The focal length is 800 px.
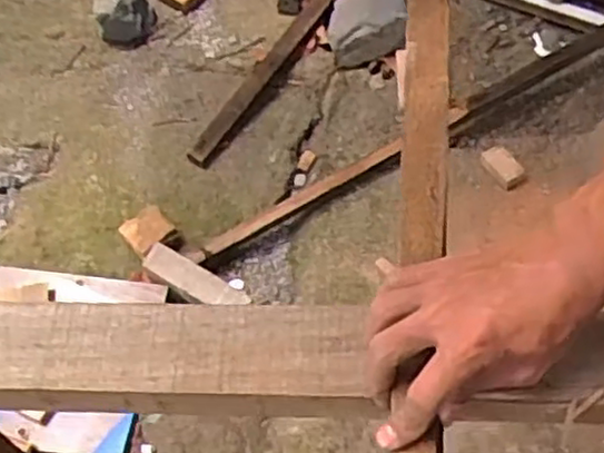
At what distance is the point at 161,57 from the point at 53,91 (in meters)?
0.182

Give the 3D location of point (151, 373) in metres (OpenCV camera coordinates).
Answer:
(-0.093, 0.091, 0.498)

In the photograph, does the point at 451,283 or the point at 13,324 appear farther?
the point at 13,324

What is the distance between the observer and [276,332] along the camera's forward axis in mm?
509

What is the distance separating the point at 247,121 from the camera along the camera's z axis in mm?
1261

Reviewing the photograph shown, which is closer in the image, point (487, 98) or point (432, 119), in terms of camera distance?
point (432, 119)

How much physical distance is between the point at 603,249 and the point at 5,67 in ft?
3.807

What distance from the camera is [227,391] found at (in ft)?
1.608

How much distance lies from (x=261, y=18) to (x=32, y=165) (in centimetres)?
43.8

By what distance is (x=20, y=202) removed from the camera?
1.202m

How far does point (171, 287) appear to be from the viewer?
1081 millimetres

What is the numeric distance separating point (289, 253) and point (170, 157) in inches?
9.67

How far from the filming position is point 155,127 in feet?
4.115

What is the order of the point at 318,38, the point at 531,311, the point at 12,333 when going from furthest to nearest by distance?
the point at 318,38 → the point at 12,333 → the point at 531,311

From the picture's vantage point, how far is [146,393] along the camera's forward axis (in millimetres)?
495

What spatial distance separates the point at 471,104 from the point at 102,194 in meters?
0.571

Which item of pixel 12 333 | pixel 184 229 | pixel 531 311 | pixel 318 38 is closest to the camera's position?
pixel 531 311

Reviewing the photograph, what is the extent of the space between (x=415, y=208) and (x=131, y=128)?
2.693 ft

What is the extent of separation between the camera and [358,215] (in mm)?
1158

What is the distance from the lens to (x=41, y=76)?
1321 mm

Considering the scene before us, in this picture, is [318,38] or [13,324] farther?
[318,38]

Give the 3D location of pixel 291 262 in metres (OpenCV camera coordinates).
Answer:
(-0.014, 0.051, 1.152)

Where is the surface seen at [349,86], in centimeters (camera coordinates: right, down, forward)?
(7.7, -22.5, 128.0)
